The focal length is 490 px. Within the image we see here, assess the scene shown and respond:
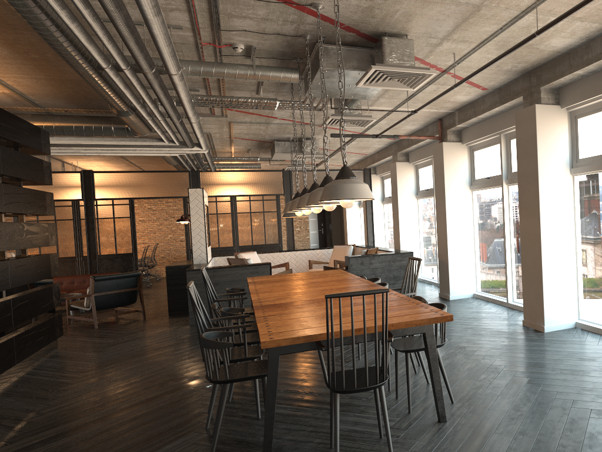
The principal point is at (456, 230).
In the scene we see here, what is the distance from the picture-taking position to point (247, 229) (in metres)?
12.4

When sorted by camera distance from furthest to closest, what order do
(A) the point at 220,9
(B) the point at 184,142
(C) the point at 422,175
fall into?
(C) the point at 422,175
(B) the point at 184,142
(A) the point at 220,9

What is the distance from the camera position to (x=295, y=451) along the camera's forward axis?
307 centimetres

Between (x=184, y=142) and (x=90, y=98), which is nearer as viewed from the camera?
(x=90, y=98)

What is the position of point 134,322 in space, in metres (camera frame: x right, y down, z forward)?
(-5.03, 1.44, 7.67)

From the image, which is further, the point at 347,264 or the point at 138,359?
the point at 347,264

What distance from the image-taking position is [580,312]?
19.7ft

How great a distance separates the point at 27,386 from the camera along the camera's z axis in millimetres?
4671

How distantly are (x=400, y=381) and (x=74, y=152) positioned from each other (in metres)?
6.83

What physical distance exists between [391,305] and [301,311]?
65cm

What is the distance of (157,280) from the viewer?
549 inches

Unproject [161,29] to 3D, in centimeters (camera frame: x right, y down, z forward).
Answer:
(-190, -129, 315)

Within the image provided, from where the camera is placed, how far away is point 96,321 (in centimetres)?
736

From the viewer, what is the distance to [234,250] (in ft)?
40.2

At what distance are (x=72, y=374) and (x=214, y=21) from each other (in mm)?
3854

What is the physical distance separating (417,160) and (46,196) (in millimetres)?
6219

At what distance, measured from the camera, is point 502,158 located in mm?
7344

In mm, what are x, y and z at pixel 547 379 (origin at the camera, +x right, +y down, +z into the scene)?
(779, 1255, 4142)

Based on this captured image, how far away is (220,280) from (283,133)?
304cm

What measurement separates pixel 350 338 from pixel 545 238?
10.5ft

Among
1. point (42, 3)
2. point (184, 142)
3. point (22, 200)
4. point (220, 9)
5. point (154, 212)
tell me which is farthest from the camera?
point (154, 212)

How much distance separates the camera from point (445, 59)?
207 inches

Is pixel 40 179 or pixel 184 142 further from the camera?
pixel 184 142
